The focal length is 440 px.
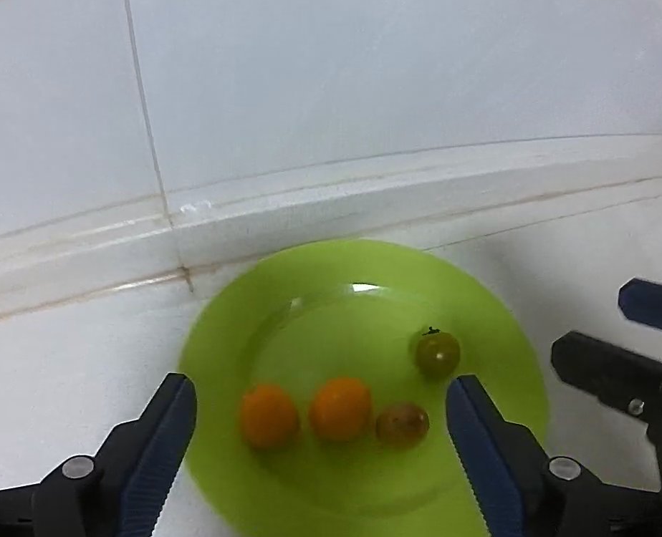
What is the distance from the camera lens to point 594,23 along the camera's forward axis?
0.271 m

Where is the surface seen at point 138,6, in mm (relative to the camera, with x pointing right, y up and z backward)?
(-95, 132, -177)

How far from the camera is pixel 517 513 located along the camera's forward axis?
0.068 metres

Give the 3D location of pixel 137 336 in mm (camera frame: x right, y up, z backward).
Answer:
(-128, -45, -269)

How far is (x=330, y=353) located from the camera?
0.266 metres

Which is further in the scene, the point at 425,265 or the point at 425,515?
the point at 425,265

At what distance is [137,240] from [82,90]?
0.109 meters

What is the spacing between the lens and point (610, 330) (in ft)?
0.974

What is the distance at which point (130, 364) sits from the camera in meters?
0.255

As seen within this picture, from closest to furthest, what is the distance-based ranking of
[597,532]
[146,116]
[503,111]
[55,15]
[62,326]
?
[597,532], [55,15], [146,116], [62,326], [503,111]

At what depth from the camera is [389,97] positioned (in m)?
0.276

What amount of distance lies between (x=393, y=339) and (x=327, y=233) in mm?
99

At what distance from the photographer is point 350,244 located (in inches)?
12.05

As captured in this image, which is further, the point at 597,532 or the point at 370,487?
the point at 370,487

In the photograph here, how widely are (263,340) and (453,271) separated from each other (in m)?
0.136

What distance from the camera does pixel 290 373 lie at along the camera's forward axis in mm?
256

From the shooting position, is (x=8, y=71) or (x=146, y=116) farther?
(x=146, y=116)

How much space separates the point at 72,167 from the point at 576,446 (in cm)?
35.9

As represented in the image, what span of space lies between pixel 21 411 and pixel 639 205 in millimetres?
611

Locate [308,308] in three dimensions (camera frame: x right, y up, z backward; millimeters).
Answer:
(-15, -26, -285)

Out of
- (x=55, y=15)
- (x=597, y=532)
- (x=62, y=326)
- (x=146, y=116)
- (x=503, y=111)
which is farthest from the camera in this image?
(x=503, y=111)

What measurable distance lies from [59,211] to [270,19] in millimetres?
178

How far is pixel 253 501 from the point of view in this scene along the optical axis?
19.4 cm
